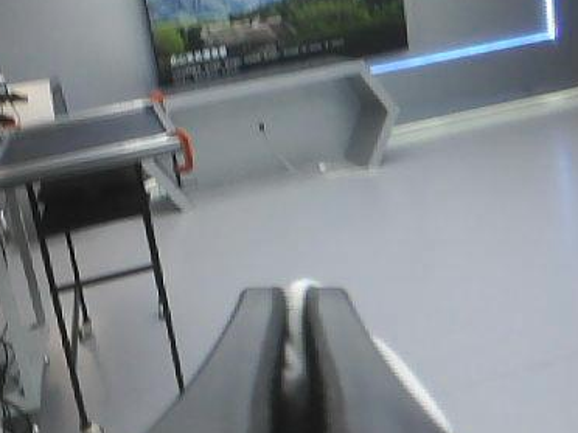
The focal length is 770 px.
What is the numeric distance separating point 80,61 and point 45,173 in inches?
134.24

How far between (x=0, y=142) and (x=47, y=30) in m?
2.860

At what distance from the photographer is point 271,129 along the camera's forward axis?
17.785 ft

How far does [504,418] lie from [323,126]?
10.845 feet

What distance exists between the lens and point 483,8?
19.609ft

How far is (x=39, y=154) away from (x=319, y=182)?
2.945 metres

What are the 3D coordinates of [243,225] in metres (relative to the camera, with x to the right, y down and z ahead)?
(-0.274, 0.054, 4.623)

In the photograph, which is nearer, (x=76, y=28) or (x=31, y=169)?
(x=31, y=169)

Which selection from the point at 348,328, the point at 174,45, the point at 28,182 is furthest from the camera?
the point at 174,45

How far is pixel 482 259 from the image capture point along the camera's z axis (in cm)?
364.6

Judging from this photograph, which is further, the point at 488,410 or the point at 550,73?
the point at 550,73

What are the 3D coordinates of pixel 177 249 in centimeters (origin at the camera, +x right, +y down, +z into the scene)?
(-63.0, 18.2, 440.2)

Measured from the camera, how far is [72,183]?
2746mm

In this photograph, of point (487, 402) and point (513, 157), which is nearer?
point (487, 402)

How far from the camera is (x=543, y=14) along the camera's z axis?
611.6cm

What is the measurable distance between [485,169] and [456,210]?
2.431 feet

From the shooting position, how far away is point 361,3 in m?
5.681

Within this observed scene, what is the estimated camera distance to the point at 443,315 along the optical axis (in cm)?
319.7

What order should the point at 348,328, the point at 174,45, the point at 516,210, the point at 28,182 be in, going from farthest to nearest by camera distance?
1. the point at 174,45
2. the point at 516,210
3. the point at 28,182
4. the point at 348,328

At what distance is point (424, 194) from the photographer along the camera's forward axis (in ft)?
15.385

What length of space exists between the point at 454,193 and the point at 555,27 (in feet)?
7.844

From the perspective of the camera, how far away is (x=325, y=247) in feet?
13.462

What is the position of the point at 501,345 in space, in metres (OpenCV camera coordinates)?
(0.780, 0.470, 2.900)
